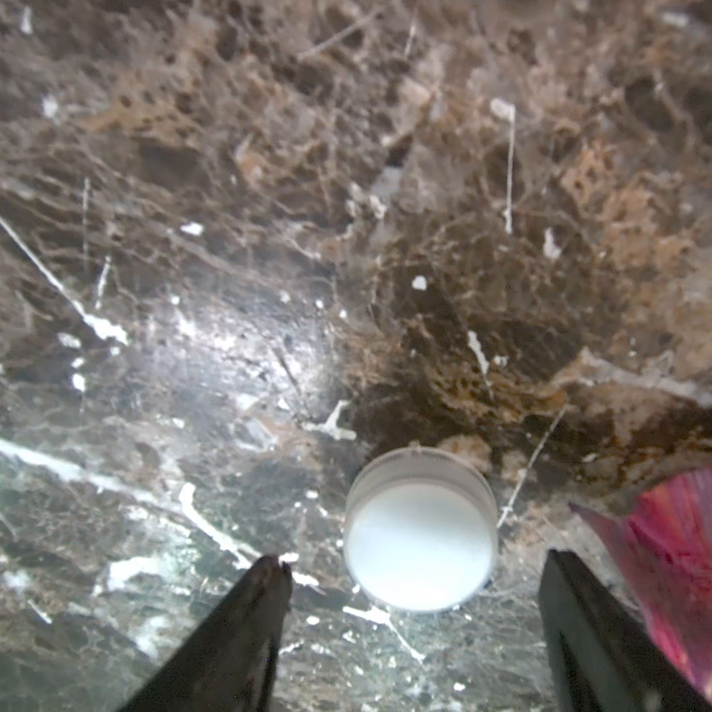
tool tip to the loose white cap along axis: 0.010 m
